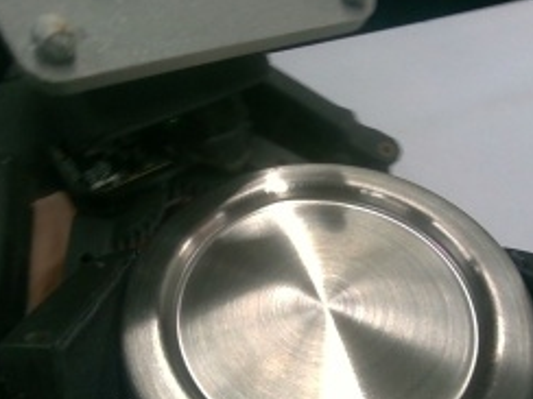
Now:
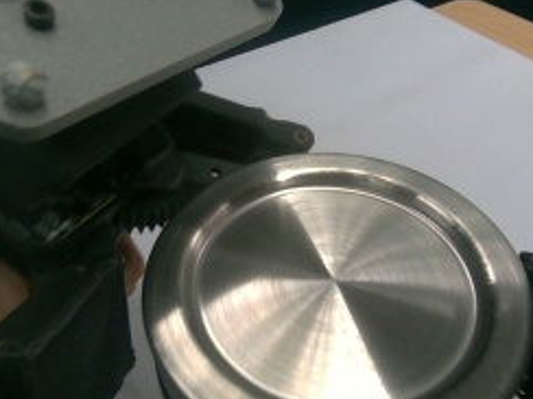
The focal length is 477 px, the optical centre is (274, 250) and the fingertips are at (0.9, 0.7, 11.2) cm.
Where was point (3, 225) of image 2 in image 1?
[58, 164]
